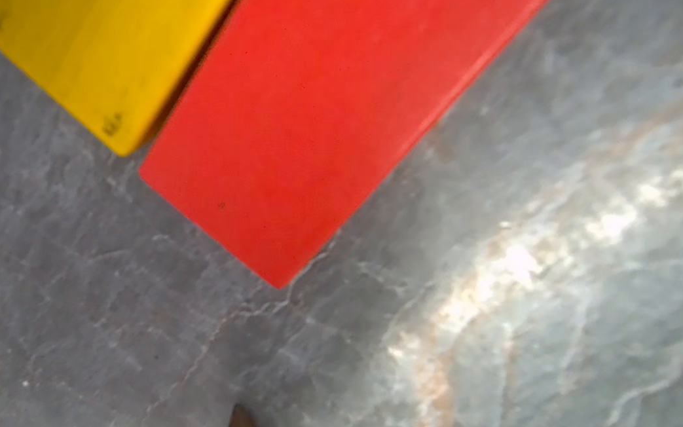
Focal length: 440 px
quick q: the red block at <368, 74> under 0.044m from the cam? No
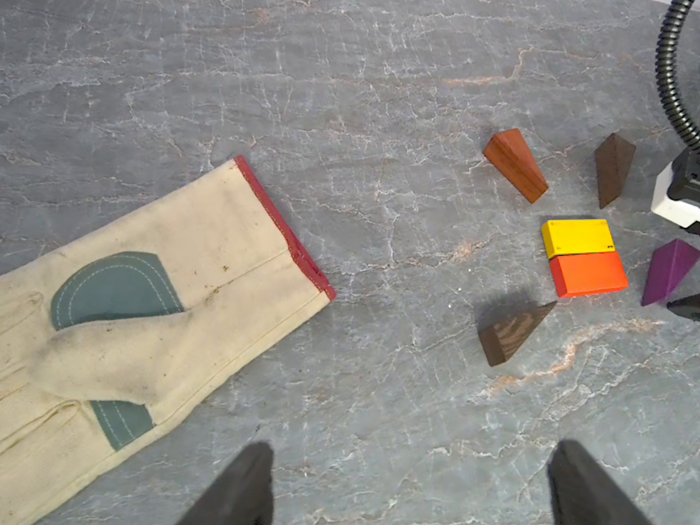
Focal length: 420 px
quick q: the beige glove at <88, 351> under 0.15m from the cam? No
